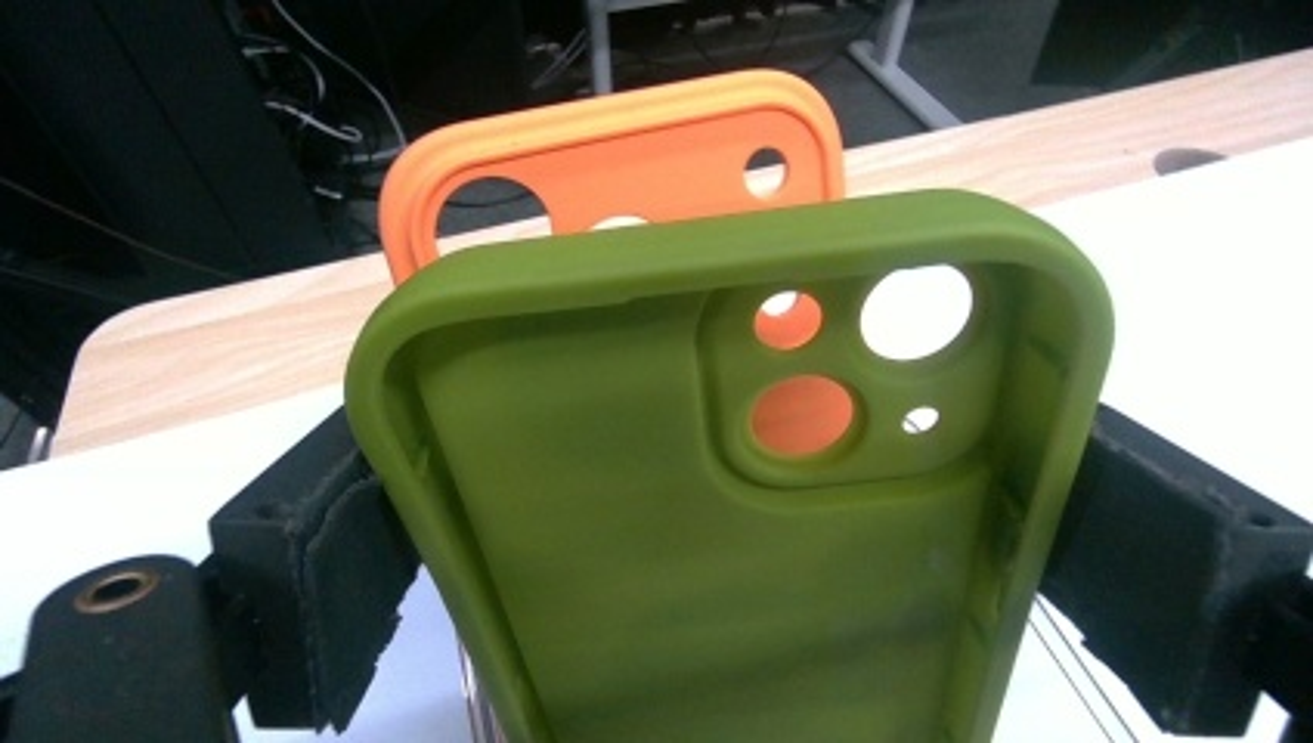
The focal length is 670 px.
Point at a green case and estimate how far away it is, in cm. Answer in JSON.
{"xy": [716, 583], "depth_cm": 8.7}
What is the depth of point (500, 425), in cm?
7.3
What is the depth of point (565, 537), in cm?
8.1
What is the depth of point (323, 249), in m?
1.16
